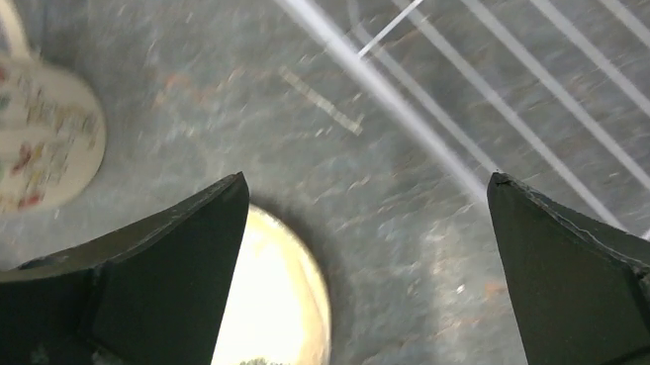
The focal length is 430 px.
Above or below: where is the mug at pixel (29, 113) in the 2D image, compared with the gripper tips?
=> above
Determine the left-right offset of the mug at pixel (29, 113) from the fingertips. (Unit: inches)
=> left 7.4 inches
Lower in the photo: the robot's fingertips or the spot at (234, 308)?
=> the spot at (234, 308)
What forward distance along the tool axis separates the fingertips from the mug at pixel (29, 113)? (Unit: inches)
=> 3.0 inches
